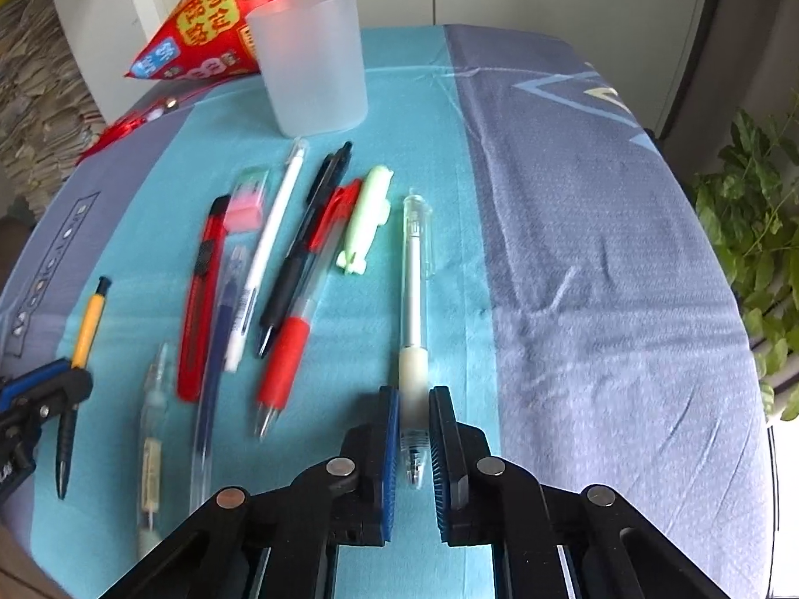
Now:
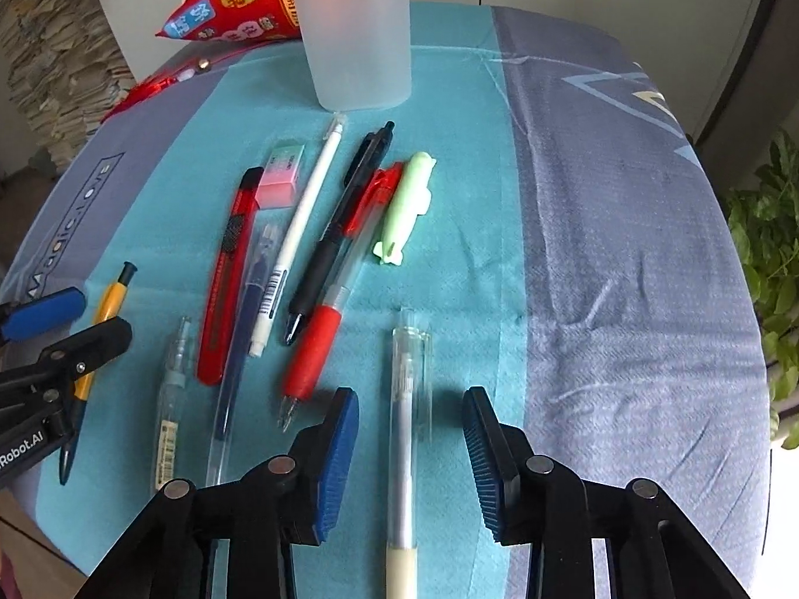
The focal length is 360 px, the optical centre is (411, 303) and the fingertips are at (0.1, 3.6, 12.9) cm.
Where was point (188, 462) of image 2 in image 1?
[172, 478]
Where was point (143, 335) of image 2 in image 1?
[124, 362]
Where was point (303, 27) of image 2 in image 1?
[261, 59]
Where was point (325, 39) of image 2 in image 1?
[282, 69]
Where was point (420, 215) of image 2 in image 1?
[380, 225]
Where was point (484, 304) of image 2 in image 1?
[447, 302]
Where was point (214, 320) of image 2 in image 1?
[190, 341]
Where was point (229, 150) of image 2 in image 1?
[198, 181]
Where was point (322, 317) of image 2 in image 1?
[291, 329]
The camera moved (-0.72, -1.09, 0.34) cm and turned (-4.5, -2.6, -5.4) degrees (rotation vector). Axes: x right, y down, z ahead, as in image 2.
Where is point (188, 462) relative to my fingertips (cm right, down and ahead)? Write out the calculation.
In image 1: (172, 478)
Lens distortion: too large to triangulate
Depth by eye ≈ 11.7 cm
Right of the camera ≈ -9.2 cm
Down from the camera ≈ 6.5 cm
Offset = (right, down, depth) - fingertips = (-9.2, 6.5, 11.7) - (0.1, 3.6, 12.9) = (-9.3, 2.9, -1.2) cm
Is that point where the fingertips would close? no
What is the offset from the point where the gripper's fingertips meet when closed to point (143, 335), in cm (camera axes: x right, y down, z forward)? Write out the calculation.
In image 1: (124, 362)
Lens distortion: significant, but it mostly cancels in the depth
With the camera's turn undone = (124, 362) rotated by (4.5, 2.6, 5.4) degrees = (149, 307)
Parallax in y = 307 - 335 = -28 px
Pixels from centre = 307 - 303 = 4 px
Depth = (focal length · move down - pixels from centre · move ahead) / parallax = (360 · (-1.09) - 4 · 0.34) / (-28) = (-392.4 - 1.36) / (-28) = -393.76 / (-28) = 14.1 cm
Right of the camera ≈ -13.2 cm
Down from the camera ≈ 1.6 cm
Offset = (right, down, depth) - fingertips = (-13.2, 1.6, 14.1) - (0.1, 3.6, 12.9) = (-13.3, -2.0, 1.2) cm
Is that point where the fingertips would close? no
